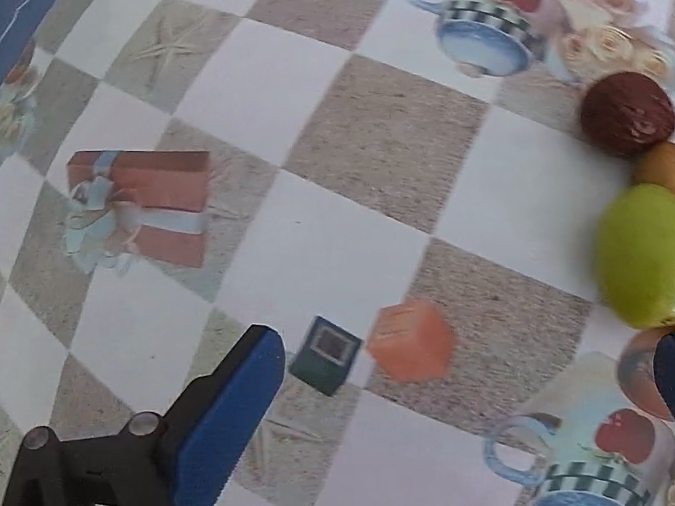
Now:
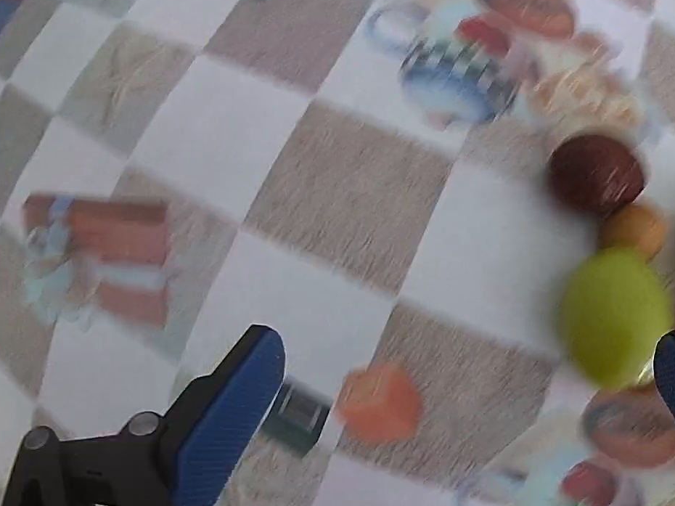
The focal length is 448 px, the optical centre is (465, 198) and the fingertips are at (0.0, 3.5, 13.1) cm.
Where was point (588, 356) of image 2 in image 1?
[622, 297]
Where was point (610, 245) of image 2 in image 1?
[641, 186]
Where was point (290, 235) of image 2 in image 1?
[327, 179]
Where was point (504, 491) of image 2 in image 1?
[536, 438]
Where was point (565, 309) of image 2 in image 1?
[599, 250]
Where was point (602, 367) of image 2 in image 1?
[637, 309]
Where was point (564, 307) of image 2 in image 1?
[598, 247]
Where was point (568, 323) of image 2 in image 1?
[602, 264]
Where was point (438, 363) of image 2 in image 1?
[471, 301]
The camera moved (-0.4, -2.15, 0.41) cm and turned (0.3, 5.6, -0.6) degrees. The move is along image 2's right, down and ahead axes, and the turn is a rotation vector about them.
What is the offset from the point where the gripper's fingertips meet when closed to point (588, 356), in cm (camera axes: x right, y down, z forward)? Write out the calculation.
In image 1: (622, 297)
Lens distortion: too large to triangulate
Depth by eye ≈ 13.9 cm
Right of the camera ≈ 4.1 cm
Down from the camera ≈ 5.3 cm
From the fingertips = (right, down, depth) - fingertips = (4.1, 5.3, 13.9) - (0.0, 3.5, 13.1) = (4.1, 1.8, 0.8) cm
Would closing now pinch that exact spot? no
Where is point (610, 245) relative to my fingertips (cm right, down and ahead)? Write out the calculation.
In image 1: (641, 186)
Lens distortion: small
Without the rotation = (641, 186) rotated by (-0.3, -5.6, 0.6) degrees = (592, 190)
Disparity in y = 190 - 245 = -55 px
Pixels from centre = 190 - 198 = -8 px
Depth = (focal length × move down - pixels from centre × move ahead) / disparity = (448 × (-2.15) - (-8) × 0.41) / (-55) = (-963.2 - (-3.28)) / (-55) = -959.92 / (-55) = 17.5 cm
Right of the camera ≈ 5.9 cm
Down from the camera ≈ 1.9 cm
From the fingertips = (right, down, depth) - fingertips = (5.9, 1.9, 17.5) - (0.0, 3.5, 13.1) = (5.9, -1.6, 4.4) cm
Would closing now pinch that exact spot? no
